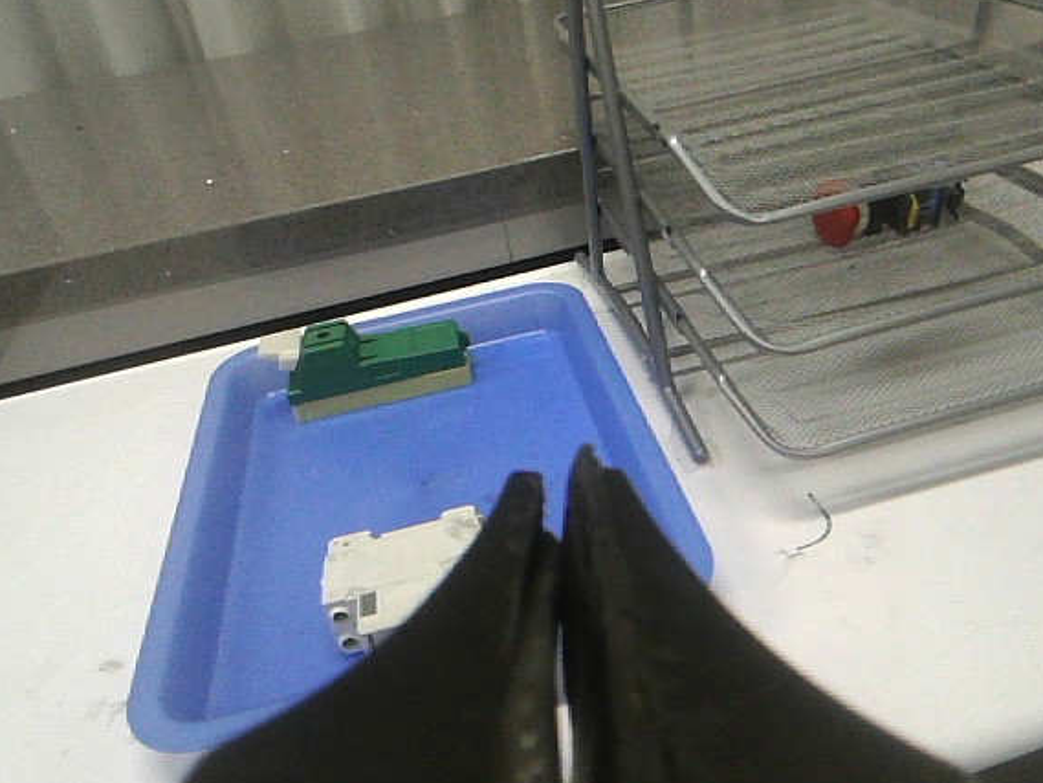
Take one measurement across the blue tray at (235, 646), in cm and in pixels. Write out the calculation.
Actual size ≈ 25.9 cm
Opposite edges: (162, 571), (638, 410)
Apparent size = √((638 - 162)² + (571 - 410)²) = 502 px
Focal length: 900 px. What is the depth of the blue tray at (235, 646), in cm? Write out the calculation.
Distance = focal length · actual size / apparent size = 900 · 25.9 / 502 = 46.4 cm
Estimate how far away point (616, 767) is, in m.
0.070
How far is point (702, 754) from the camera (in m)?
0.061
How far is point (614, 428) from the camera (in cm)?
51.4
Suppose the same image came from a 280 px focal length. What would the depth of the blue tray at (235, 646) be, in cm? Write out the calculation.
Distance = focal length · actual size / apparent size = 280 · 25.9 / 502 = 14.4 cm
